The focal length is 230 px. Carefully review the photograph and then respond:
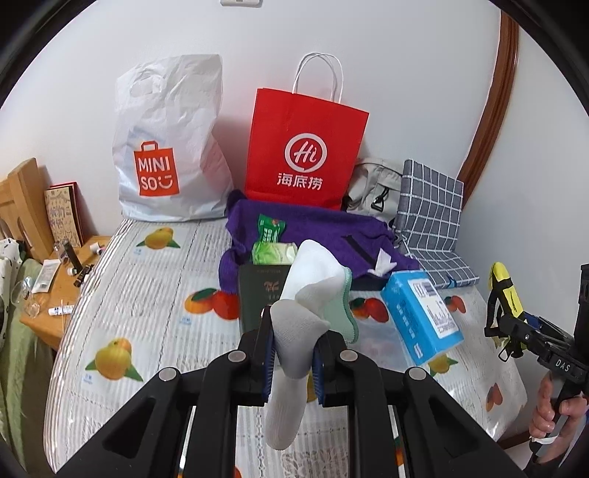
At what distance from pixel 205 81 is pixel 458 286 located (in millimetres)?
684

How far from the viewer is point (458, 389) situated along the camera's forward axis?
252mm

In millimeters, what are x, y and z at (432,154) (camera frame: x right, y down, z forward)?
(446, -319, 557)

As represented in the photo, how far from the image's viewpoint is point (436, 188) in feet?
1.551

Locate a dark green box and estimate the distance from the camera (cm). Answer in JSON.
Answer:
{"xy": [258, 298], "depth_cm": 25.8}

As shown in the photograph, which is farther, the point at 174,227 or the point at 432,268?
the point at 432,268

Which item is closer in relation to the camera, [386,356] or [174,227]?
[386,356]

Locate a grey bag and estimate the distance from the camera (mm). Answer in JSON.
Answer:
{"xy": [376, 188], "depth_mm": 507}

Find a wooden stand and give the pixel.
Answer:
[59, 272]

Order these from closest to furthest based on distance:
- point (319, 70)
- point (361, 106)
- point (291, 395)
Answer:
point (291, 395), point (319, 70), point (361, 106)

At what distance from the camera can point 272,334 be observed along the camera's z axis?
93 mm

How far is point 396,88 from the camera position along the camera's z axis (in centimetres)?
41.7

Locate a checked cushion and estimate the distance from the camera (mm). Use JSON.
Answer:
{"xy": [431, 217], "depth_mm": 489}

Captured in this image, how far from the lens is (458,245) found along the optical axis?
668 millimetres

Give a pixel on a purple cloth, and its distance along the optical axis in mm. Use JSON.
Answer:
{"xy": [320, 232], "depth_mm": 488}

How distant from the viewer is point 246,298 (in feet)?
0.843

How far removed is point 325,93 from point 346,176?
213mm

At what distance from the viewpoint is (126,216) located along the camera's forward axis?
1.287ft

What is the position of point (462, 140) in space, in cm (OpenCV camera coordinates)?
(57.4, -38.6, 51.9)

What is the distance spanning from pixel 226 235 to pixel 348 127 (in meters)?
0.327

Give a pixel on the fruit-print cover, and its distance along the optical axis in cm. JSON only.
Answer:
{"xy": [147, 294], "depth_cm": 28.8}

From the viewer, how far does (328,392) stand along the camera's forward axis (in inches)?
2.50

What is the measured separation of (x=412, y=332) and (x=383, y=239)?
9.18 inches
